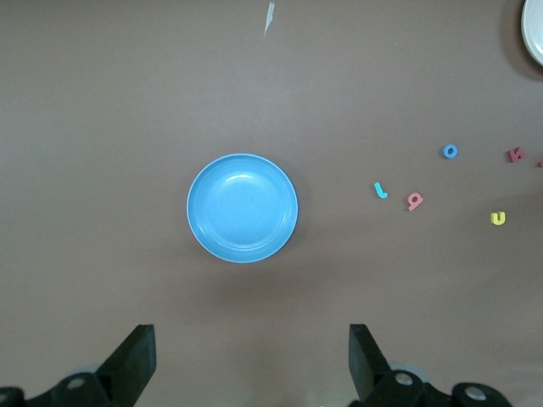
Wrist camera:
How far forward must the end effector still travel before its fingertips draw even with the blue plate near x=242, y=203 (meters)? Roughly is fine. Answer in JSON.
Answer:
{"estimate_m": 0.44}
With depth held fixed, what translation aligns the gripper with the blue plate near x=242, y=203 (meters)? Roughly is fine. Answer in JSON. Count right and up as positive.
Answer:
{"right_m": -0.05, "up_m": 0.03}
